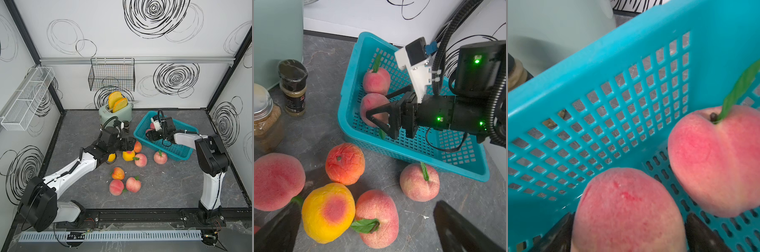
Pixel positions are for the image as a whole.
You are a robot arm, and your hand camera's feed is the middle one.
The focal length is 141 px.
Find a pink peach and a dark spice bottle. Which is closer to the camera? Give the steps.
Pink peach: pixel (370, 105), depth: about 29.4 cm
Dark spice bottle: pixel (293, 87), depth: about 21.4 cm
Depths: 21.4 < 29.4
Closer: dark spice bottle
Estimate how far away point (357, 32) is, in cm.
50.4
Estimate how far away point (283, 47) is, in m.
0.244
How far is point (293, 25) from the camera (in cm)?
23.8
